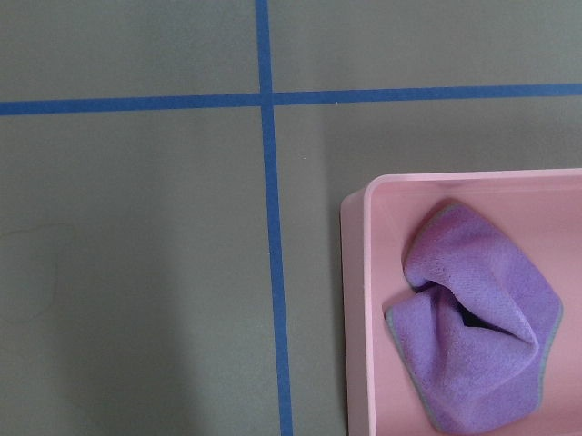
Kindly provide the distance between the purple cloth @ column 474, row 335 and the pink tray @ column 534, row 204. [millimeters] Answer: 140
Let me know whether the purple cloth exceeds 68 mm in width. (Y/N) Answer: Y.
